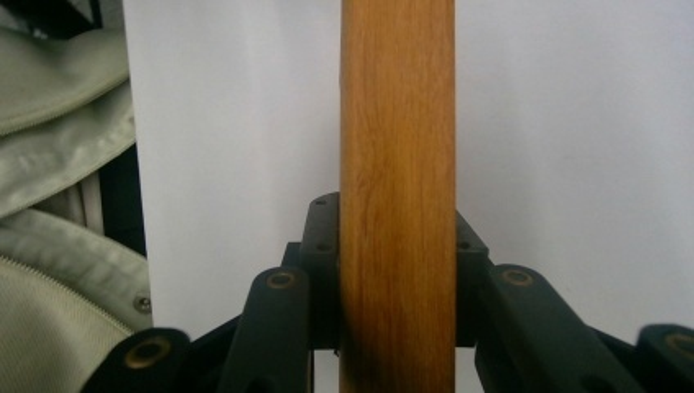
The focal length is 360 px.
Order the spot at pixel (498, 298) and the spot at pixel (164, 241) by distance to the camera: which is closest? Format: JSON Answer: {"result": "spot at pixel (498, 298)"}
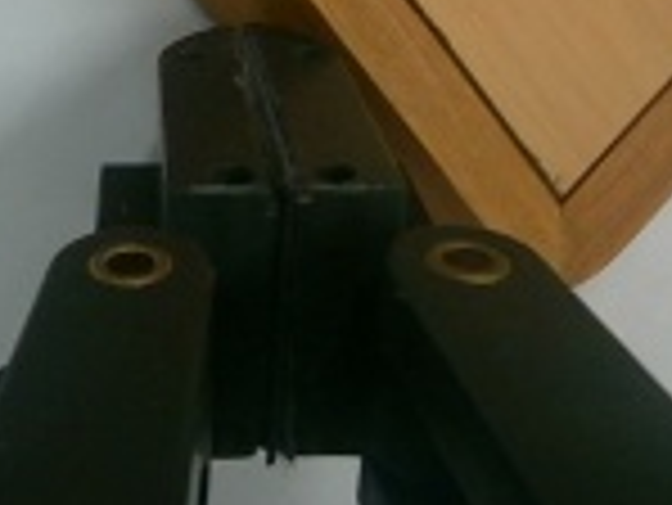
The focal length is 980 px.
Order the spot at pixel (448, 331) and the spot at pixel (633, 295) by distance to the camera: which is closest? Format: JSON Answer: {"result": "spot at pixel (448, 331)"}
